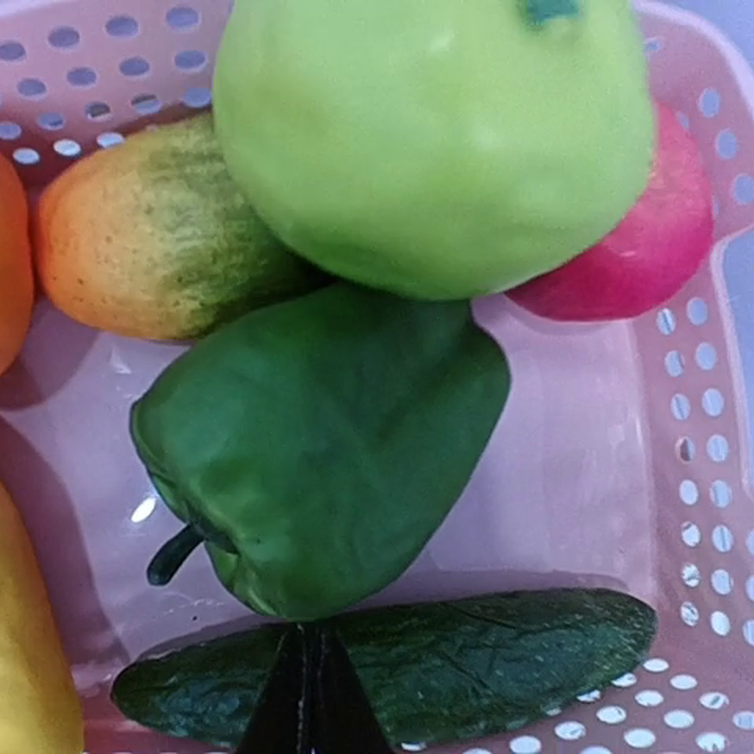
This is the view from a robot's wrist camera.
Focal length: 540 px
[request] Left or right of the claw is the pink lattice basket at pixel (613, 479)? Tell me briefly.
[reply] Right, I think.
[request] Please say distance from gripper finger tip until the green pepper at pixel (313, 439). (in millimetres) Answer in a sentence.
[reply] That's about 42 mm.
[request] What distance along the pointing axis separates the jaws from the pink lattice basket in millimetres? Tell me briefly.
[reply] The pink lattice basket: 71 mm.
